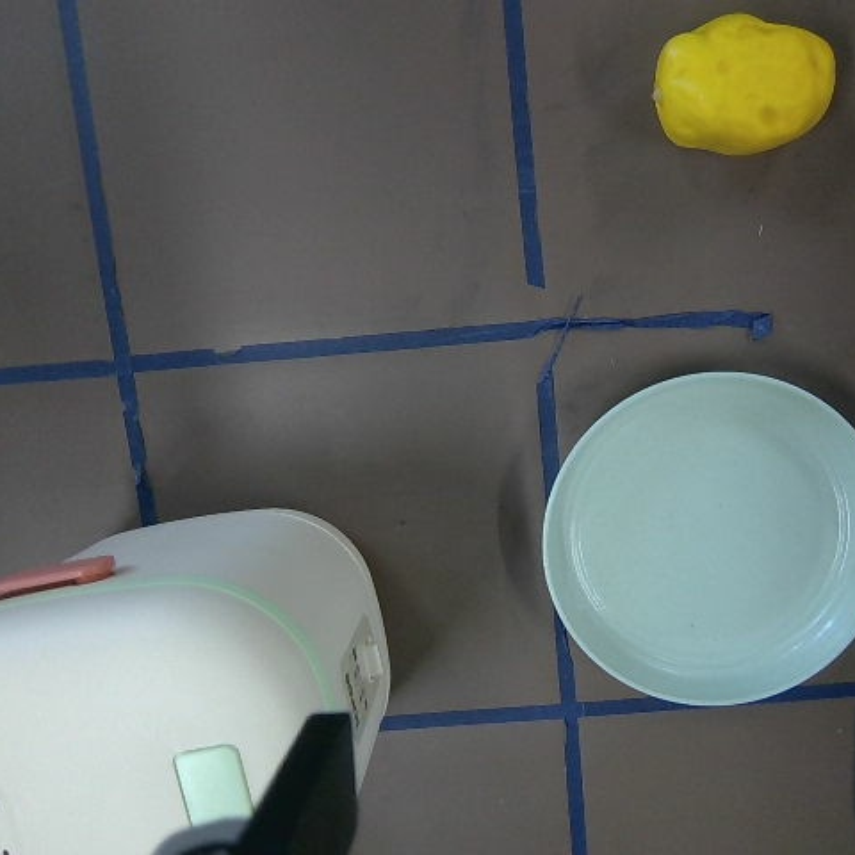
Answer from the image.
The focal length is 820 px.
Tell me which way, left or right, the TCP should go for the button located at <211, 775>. Left
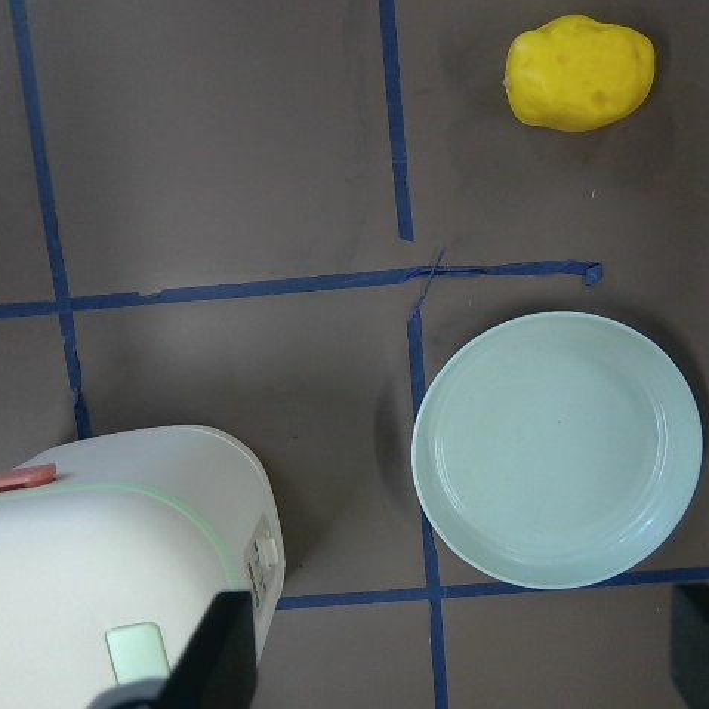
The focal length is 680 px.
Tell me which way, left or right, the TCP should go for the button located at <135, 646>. Left
